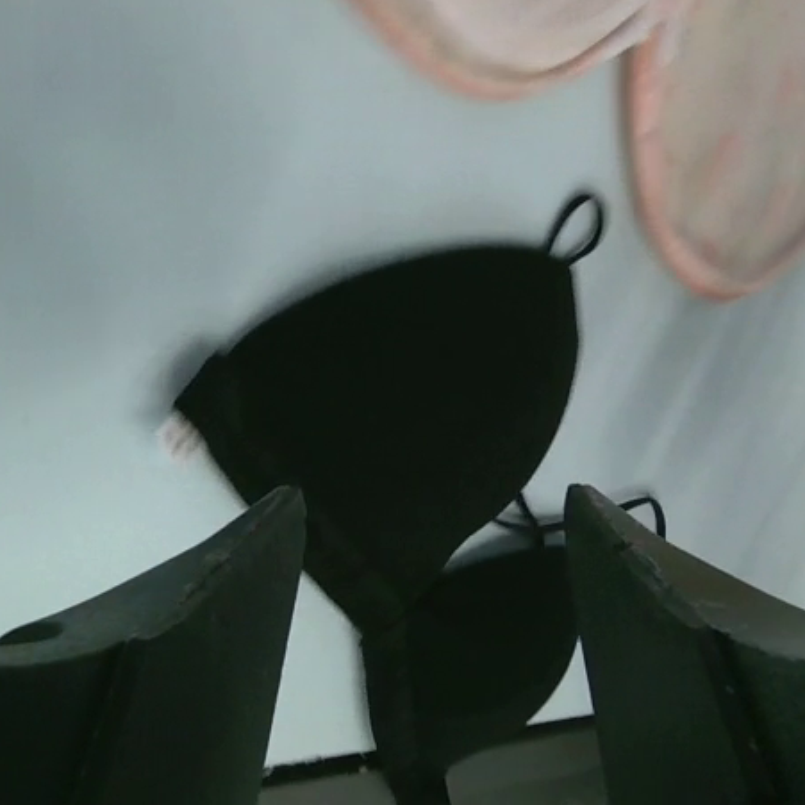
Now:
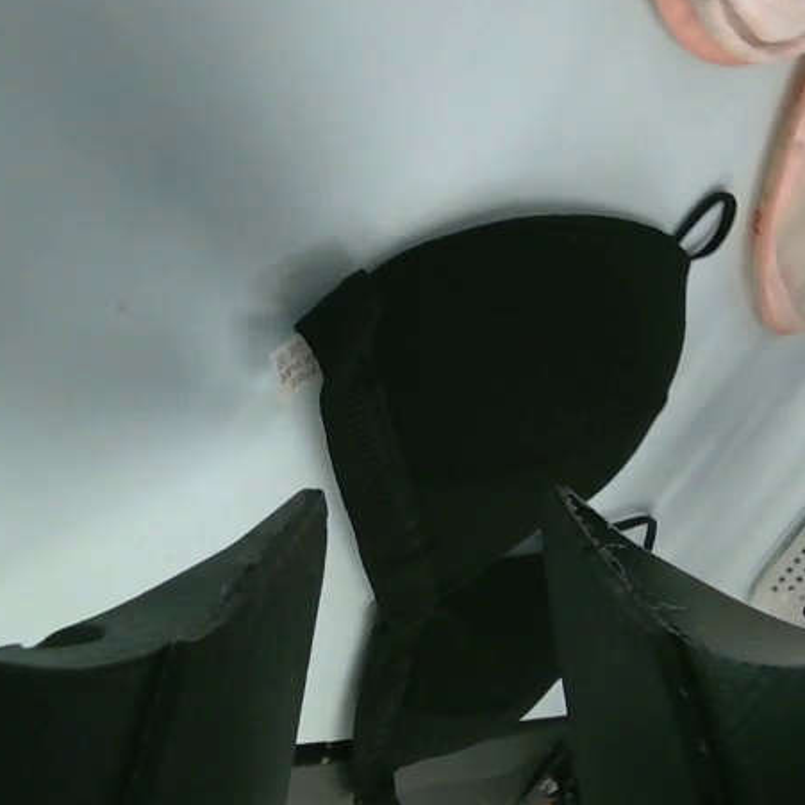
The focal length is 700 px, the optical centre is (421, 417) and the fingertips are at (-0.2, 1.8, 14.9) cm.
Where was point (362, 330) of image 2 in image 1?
[227, 398]
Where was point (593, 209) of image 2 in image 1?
[445, 245]
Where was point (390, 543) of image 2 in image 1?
[332, 567]
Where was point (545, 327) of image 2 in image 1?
[421, 357]
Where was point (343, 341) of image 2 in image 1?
[213, 413]
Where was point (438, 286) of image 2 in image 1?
[295, 347]
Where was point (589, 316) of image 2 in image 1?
[466, 338]
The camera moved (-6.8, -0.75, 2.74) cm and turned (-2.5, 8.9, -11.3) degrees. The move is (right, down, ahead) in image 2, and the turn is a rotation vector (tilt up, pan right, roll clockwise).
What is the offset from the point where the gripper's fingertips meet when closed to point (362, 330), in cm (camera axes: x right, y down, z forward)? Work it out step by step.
Match in image 1: (227, 398)
Lens distortion: small
Corrected for the turn = (227, 398) rotated by (2.5, -8.9, 11.3) degrees = (115, 314)
Disparity in x = 115 - 362 = -247 px
Pixels from centre = 115 - 421 = -306 px
Depth = (focal length * move right - pixels from centre * move ahead) / disparity = (700 * (-6.8) - (-306) * 2.74) / (-247) = (-4760 - (-838.44)) / (-247) = -3921.56 / (-247) = 15.9 cm
Right of the camera = (x - centre x) * depth / focal length = (362 - 421) * 15.9 / 700 = -1.3 cm
Down from the camera = (y - centre y) * depth / focal length = (330 - 417) * 15.9 / 700 = -2.0 cm
From the fingertips = (right, down, depth) - fingertips = (-1.3, -2.0, 15.9) - (-0.2, 1.8, 14.9) = (-1.1, -3.8, 1.0) cm
Between the fingers? no
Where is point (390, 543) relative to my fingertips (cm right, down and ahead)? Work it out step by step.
Match in image 1: (332, 567)
Lens distortion: small
Corrected for the turn = (332, 567) rotated by (2.5, -8.9, 11.3) degrees = (194, 508)
Disparity in x = 194 - 390 = -196 px
Pixels from centre = 194 - 421 = -227 px
Depth = (focal length * move right - pixels from centre * move ahead) / disparity = (700 * (-6.8) - (-227) * 2.74) / (-196) = (-4760 - (-621.98)) / (-196) = -4138.02 / (-196) = 21.1 cm
Right of the camera = (x - centre x) * depth / focal length = (390 - 421) * 21.1 / 700 = -0.9 cm
Down from the camera = (y - centre y) * depth / focal length = (543 - 417) * 21.1 / 700 = 3.8 cm
From the fingertips = (right, down, depth) - fingertips = (-0.9, 3.8, 21.1) - (-0.2, 1.8, 14.9) = (-0.7, 2.0, 6.2) cm
Between the fingers? no
